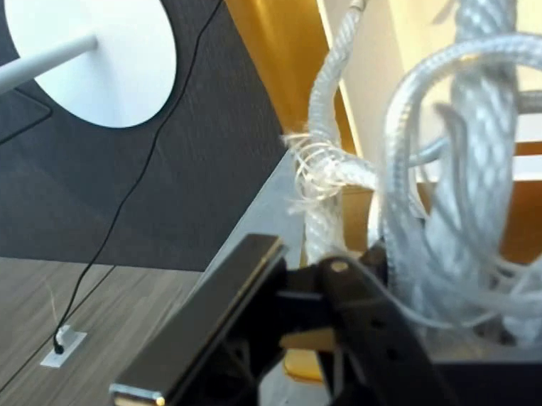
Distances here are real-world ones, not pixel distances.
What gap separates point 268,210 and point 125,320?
1.092 metres

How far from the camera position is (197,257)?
2.083 meters

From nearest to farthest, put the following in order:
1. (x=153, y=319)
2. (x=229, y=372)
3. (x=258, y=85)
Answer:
(x=229, y=372) < (x=258, y=85) < (x=153, y=319)

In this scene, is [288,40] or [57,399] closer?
[288,40]

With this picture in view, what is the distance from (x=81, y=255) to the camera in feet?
7.699

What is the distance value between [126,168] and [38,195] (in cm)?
50.7

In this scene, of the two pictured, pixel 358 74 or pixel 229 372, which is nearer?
pixel 229 372

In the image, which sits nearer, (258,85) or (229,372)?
(229,372)

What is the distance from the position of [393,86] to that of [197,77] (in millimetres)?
1154

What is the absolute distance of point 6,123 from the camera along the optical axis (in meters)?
2.097

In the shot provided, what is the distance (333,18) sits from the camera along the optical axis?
0.481 m

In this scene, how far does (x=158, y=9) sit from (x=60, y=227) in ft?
3.728

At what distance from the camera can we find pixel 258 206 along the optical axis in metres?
1.126

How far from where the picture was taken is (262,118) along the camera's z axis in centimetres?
163.3

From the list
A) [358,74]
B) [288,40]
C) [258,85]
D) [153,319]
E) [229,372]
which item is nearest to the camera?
[229,372]

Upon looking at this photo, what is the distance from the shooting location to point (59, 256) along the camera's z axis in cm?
241.4

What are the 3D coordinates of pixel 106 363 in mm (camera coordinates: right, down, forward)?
(-537, 532, 1797)

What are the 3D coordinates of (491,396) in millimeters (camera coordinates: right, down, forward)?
(37, 32, 85)

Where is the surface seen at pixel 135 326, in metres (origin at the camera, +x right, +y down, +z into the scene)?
(-0.477, 0.438, 1.919)

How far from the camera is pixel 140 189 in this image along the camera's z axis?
2.009m

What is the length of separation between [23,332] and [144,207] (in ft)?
2.065

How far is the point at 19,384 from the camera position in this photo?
5.947 ft

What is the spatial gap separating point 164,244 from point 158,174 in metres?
0.324
